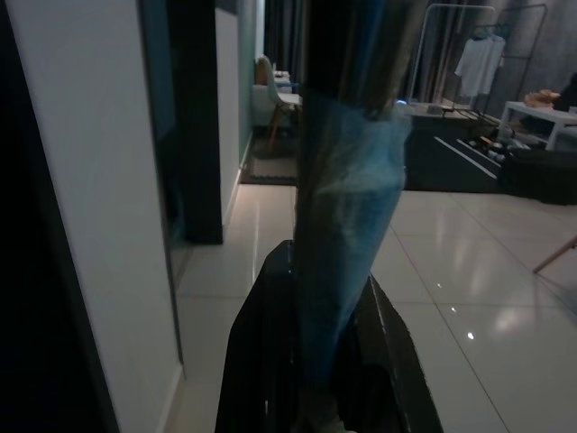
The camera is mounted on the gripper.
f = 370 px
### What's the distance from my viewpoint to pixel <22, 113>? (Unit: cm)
35.7 centimeters.

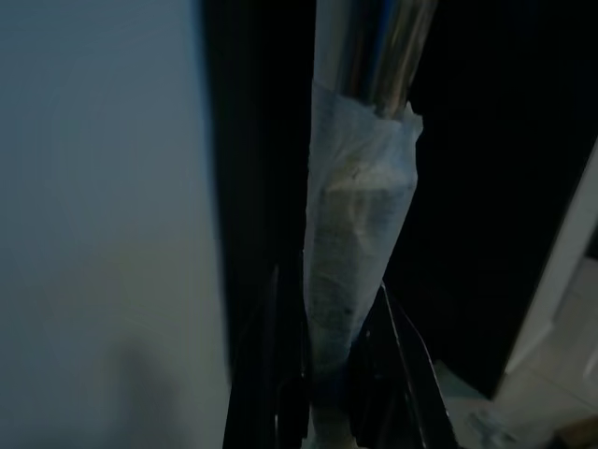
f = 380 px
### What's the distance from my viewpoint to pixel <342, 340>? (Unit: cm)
7.1 centimeters.

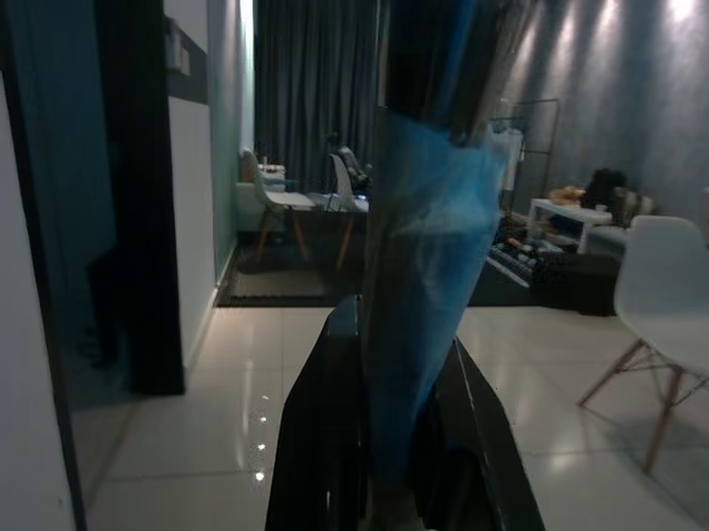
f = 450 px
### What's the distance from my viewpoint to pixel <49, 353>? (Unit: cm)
64.0 centimeters.

